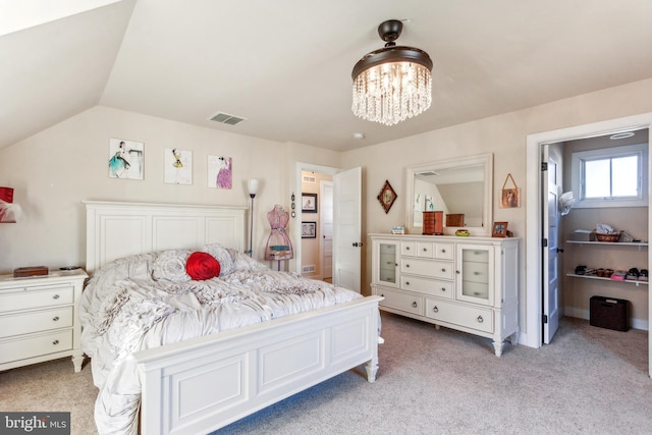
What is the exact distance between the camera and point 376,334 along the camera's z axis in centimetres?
247

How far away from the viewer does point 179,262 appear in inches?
114

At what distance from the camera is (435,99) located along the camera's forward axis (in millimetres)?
2996

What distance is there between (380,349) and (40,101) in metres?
3.40

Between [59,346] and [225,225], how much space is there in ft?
6.15

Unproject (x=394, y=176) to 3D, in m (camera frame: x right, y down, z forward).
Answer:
(0.97, -0.58, 4.46)

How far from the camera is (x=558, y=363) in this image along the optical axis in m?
2.79

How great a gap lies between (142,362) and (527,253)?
3391mm

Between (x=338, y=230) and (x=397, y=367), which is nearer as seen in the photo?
(x=397, y=367)

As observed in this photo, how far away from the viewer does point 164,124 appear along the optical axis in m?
3.55

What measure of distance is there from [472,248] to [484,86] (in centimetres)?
152

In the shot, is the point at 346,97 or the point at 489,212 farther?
the point at 489,212

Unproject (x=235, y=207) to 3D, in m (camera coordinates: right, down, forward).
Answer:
(-1.12, -0.13, 3.94)

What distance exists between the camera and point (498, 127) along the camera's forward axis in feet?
11.2

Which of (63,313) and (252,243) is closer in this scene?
(63,313)

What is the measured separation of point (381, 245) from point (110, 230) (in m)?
3.00

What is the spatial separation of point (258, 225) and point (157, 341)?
275 cm

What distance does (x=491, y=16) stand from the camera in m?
1.77

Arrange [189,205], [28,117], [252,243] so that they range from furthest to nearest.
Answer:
1. [252,243]
2. [189,205]
3. [28,117]

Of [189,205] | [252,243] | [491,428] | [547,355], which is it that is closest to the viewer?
[491,428]

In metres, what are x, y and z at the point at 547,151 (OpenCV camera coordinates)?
(2.22, -0.66, 3.17)

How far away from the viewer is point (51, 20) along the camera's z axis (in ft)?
4.27

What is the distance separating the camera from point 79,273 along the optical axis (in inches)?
107
